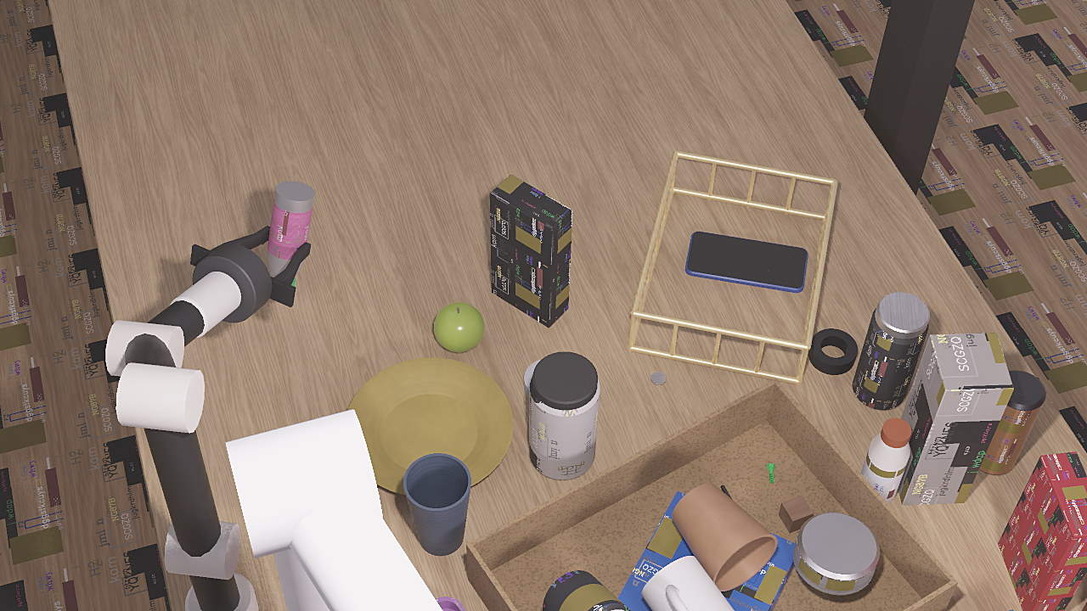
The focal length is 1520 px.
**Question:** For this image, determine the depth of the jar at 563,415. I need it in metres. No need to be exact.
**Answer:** Approximately 1.6 meters.

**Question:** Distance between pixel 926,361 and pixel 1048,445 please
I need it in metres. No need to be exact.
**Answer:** Approximately 0.3 meters.

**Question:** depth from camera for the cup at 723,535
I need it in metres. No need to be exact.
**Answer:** Approximately 1.5 meters.

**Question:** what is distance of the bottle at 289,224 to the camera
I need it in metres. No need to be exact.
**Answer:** Approximately 1.6 meters.

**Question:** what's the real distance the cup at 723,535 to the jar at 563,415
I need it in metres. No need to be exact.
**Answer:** Approximately 0.2 meters.

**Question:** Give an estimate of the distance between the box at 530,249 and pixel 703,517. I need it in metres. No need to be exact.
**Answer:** Approximately 0.4 meters.

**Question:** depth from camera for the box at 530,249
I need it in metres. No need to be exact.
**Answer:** Approximately 1.7 meters.

